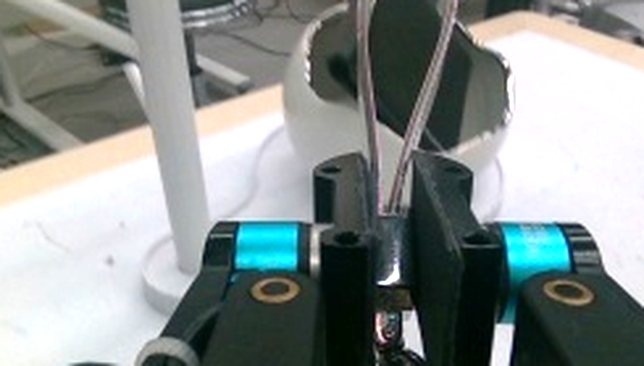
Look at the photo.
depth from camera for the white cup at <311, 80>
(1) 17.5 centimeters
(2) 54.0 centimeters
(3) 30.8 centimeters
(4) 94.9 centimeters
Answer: 3
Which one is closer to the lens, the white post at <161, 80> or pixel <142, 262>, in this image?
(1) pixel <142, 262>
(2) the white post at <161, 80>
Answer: 2
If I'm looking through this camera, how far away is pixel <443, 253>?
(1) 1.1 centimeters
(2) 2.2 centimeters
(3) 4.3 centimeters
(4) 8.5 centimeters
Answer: 4
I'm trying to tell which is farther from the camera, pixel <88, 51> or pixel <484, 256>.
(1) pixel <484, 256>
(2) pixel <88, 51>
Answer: 2
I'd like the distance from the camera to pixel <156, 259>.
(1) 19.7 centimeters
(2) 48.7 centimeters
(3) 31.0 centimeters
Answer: 3
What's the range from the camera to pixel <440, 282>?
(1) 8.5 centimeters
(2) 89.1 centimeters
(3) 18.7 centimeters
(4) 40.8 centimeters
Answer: 1
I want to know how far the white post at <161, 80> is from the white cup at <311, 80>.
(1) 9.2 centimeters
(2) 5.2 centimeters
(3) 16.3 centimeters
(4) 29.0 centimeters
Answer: 1
